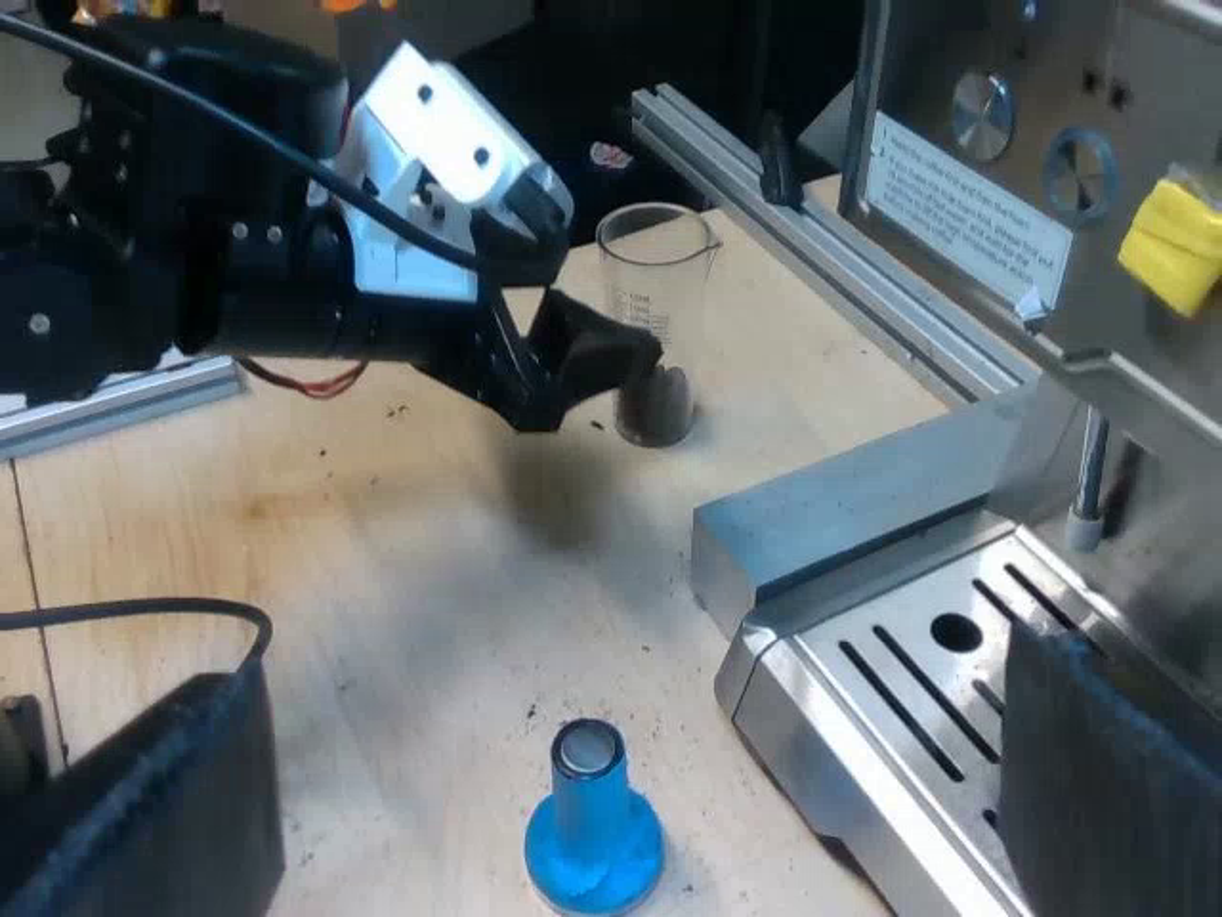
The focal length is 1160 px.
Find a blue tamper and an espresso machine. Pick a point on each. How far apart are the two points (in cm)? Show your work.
Blue tamper: at (592, 822), depth ≈ 38.8 cm
Espresso machine: at (1032, 172), depth ≈ 25.8 cm
Offset in the image plane ≈ 20.7 cm
Depth offset = 38.8 − 25.8 = 13.0 cm
Distance = √(offset in the image plane² + depth offset²) = √(20.7² + 13.0²) = 24.4 cm
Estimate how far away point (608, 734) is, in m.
0.384
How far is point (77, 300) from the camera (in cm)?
34.8
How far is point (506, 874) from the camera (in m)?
0.426
